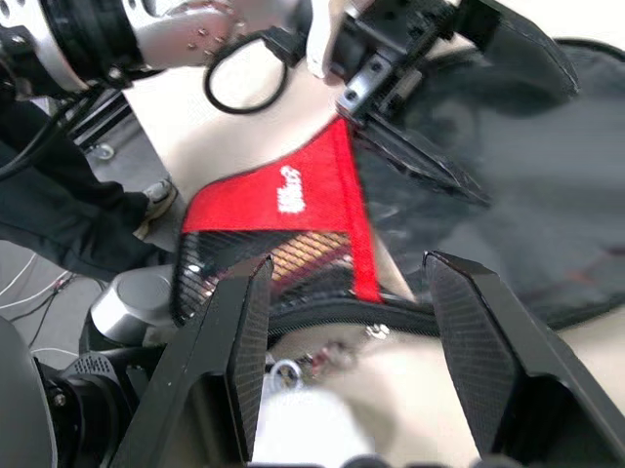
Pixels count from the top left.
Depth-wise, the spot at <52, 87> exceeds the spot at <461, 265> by 13.9 centimetres.
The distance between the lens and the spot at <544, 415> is 6.2 centimetres.
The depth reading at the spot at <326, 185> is 23.4 centimetres.
